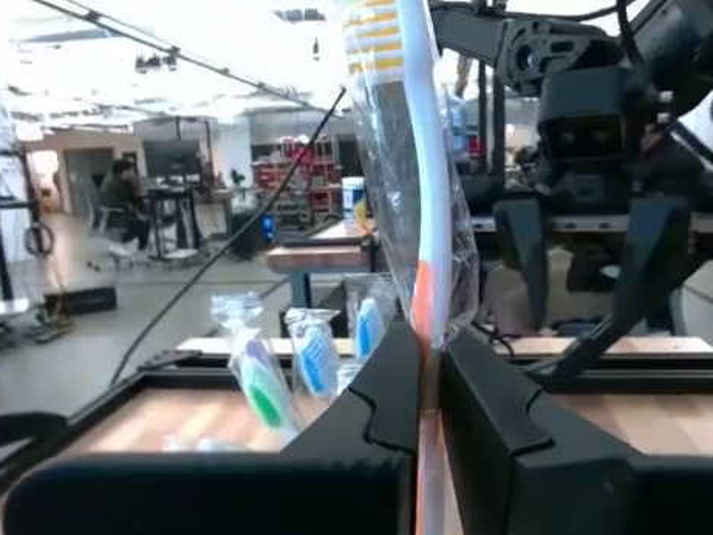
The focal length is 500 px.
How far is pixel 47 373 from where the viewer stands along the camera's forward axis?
3.02m

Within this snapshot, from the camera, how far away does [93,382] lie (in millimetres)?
2842

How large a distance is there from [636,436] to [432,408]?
44.6 centimetres

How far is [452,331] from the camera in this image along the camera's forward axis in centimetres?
9.8

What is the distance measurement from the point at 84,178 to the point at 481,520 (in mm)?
5596

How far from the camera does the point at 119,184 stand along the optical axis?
4.94 metres

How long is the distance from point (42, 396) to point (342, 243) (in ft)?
6.67

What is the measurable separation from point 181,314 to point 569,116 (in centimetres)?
411.2

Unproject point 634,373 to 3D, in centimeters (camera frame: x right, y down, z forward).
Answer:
(30.7, 11.7, 53.4)

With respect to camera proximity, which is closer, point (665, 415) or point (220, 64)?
point (665, 415)

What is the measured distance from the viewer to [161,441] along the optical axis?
507 mm

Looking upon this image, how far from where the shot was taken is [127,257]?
5.13 metres

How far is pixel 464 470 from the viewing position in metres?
0.08

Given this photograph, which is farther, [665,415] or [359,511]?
[665,415]

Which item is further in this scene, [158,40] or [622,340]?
[158,40]

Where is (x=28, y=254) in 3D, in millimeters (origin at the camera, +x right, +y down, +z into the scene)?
(-2709, -108, 4255)

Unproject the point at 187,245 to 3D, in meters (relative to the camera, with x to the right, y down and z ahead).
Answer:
(-1.757, -0.234, 5.331)

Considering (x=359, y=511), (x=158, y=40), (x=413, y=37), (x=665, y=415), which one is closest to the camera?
(x=359, y=511)

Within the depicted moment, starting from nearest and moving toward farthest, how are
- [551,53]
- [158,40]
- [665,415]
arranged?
[551,53]
[665,415]
[158,40]

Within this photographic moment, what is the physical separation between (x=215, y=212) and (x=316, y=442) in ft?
18.22

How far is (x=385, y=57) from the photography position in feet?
0.35

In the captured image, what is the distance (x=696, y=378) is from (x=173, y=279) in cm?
514.1

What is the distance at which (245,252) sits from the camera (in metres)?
5.48
